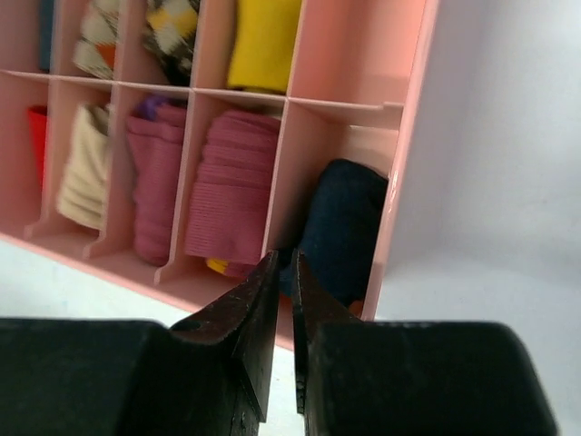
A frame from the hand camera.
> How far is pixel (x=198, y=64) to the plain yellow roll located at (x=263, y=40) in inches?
Best guess: 1.5 inches.
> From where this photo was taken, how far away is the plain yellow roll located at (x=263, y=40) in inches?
I'd estimate 7.8 inches.
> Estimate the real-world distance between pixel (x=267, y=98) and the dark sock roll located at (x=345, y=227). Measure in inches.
~3.0 inches
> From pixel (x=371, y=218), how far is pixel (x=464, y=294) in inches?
I'd say 3.1 inches.
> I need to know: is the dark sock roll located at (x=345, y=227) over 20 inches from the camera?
No
